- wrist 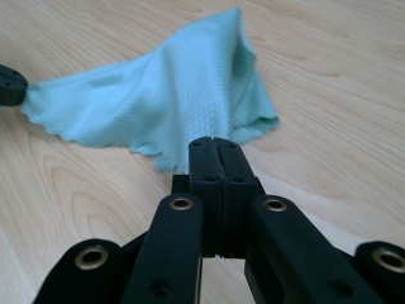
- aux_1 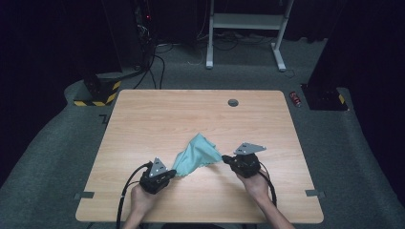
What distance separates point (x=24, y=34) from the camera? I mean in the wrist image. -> 30.3 centimeters
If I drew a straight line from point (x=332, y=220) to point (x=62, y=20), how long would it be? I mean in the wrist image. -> 34.6 centimeters
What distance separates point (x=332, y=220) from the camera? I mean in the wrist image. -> 16.8 centimeters
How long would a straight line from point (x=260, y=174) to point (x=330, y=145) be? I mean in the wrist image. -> 5.8 centimeters
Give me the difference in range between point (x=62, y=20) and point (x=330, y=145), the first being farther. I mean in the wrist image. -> 11.6 centimeters
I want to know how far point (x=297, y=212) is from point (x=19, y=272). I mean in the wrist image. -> 16.4 centimeters
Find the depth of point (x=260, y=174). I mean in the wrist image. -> 18.7 centimeters
